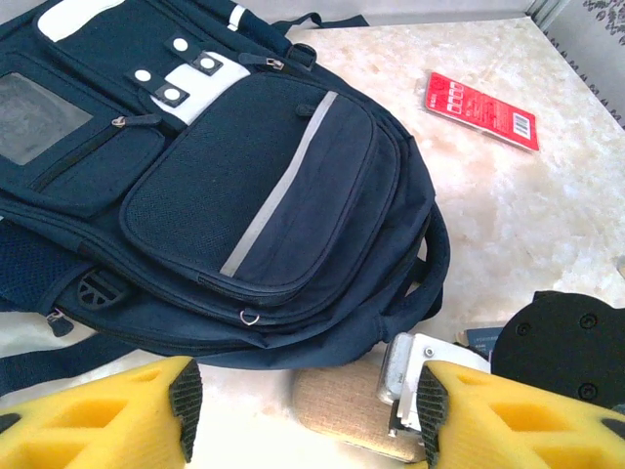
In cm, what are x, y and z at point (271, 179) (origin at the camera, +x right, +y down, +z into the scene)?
(-2.8, -4.9, 32.2)

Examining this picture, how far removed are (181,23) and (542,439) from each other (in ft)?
1.518

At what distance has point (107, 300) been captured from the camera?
0.255m

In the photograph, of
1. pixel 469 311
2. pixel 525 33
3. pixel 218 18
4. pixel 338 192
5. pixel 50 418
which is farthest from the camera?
pixel 525 33

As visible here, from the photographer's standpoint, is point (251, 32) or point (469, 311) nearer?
point (469, 311)

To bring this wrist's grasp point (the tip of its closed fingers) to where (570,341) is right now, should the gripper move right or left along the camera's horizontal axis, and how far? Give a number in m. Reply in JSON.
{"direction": "right", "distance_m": 0.105}

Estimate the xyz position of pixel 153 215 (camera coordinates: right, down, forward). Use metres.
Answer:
(-0.108, -0.016, 0.273)

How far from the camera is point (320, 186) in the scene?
0.319 m

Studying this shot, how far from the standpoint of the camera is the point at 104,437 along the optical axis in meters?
0.058

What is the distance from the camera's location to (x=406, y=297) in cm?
30.0

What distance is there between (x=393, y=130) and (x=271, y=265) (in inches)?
7.36

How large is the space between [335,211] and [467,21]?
1.770 feet

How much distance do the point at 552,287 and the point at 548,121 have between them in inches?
10.68

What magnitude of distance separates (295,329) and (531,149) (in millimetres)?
434

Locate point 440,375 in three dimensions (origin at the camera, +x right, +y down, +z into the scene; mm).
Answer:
(29, 29, 81)

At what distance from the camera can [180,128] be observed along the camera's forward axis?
34.0 cm

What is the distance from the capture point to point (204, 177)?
306 millimetres

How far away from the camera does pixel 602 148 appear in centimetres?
55.2

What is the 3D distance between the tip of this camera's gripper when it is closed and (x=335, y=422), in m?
0.208

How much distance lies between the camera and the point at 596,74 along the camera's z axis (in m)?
0.666

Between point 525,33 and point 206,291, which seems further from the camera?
point 525,33

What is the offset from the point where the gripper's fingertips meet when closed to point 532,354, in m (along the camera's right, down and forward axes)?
(0.096, 0.016, 0.069)

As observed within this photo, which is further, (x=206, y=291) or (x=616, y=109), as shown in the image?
(x=616, y=109)

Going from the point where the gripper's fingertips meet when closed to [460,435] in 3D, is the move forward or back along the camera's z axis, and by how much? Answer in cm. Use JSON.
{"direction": "back", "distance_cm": 2.3}

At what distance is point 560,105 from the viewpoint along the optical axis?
0.576 m

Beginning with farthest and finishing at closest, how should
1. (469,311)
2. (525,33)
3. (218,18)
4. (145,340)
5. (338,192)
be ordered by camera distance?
1. (525,33)
2. (218,18)
3. (469,311)
4. (338,192)
5. (145,340)

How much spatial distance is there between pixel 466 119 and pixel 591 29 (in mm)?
390
